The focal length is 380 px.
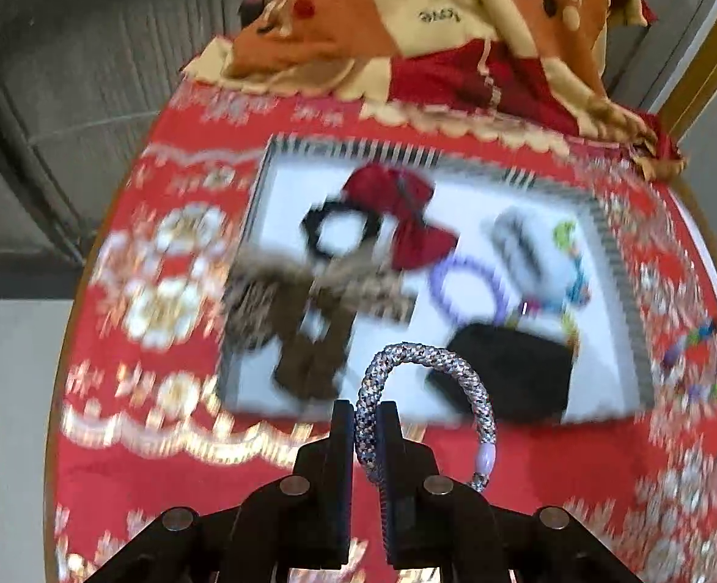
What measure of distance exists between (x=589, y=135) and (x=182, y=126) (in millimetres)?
533

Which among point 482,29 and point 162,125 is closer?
point 162,125

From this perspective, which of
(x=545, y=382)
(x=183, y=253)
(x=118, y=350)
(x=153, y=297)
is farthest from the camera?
(x=183, y=253)

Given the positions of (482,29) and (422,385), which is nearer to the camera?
(422,385)

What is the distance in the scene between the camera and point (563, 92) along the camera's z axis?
0.43 meters

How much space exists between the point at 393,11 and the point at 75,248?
1297 mm

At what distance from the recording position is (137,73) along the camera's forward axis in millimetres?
603

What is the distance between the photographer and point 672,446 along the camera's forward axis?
0.811ft

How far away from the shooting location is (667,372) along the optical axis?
0.936 feet

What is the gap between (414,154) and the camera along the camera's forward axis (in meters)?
0.32

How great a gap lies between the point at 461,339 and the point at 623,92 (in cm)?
82.8

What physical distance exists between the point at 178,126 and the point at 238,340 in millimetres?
270

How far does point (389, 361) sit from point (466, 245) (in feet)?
0.68

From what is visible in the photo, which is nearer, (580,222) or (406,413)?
(406,413)

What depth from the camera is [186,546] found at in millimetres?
56

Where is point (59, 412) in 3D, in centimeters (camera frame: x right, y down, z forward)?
(-21.5, 8.1, 19.6)

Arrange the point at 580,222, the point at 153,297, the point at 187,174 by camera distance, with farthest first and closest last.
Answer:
the point at 580,222 > the point at 187,174 > the point at 153,297

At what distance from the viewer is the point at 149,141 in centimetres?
32.6

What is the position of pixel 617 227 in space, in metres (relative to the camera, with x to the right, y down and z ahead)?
(0.308, -0.084, 0.371)

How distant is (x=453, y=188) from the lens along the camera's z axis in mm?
346

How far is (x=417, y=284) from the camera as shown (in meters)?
0.29

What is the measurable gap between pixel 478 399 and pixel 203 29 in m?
0.76

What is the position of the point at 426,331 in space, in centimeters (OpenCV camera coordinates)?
(5.0, 2.9, 27.2)
